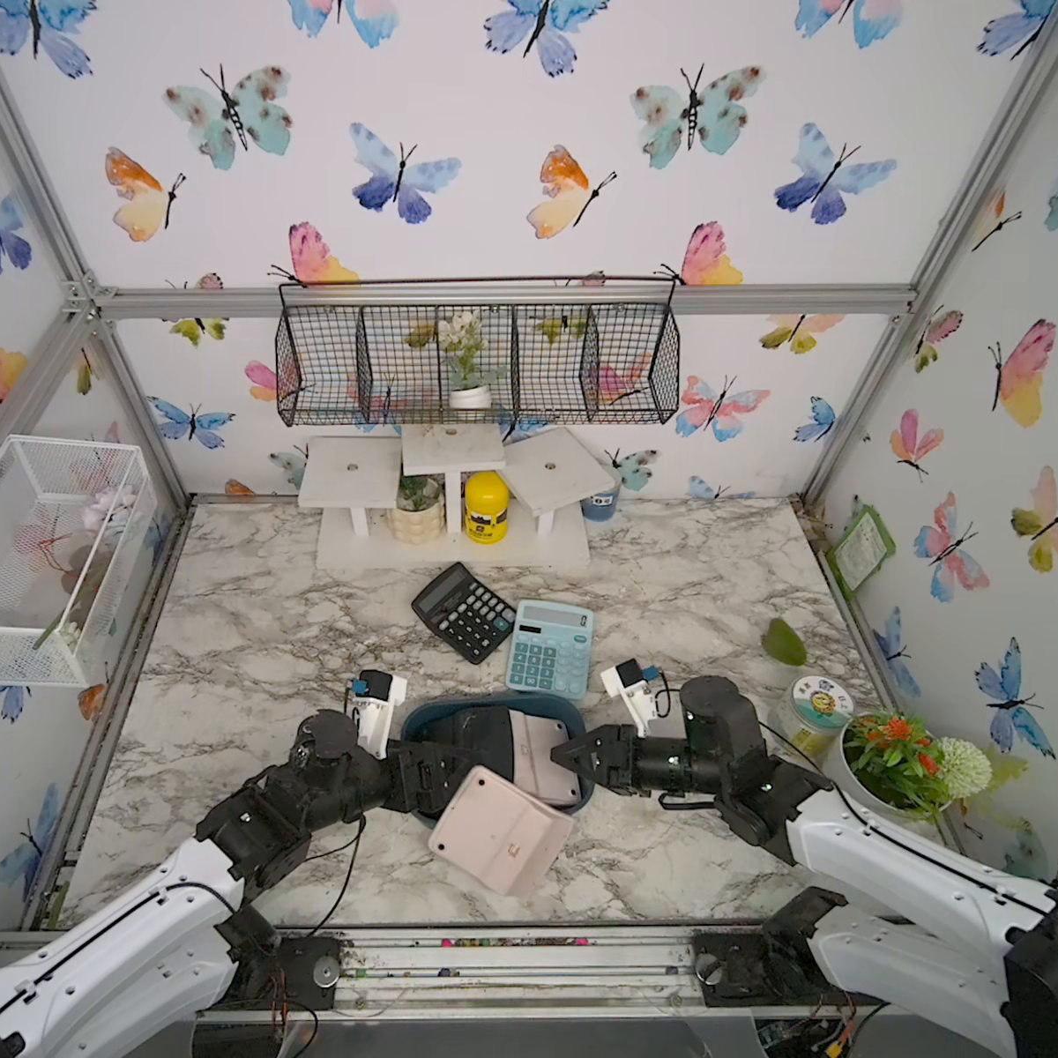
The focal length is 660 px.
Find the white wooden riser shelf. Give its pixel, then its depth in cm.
(353, 522), 114.0 cm
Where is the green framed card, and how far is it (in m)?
(856, 564), 1.131 m
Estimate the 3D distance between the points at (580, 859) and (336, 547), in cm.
62.7
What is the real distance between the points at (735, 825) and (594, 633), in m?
0.43
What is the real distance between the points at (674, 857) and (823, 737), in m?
0.25
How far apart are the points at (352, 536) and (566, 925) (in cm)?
67.7
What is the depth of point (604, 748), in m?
0.73
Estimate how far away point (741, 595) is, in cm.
109.9
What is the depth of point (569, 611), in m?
1.03
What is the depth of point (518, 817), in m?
0.78
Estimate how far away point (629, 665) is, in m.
0.78
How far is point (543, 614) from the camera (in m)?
1.03
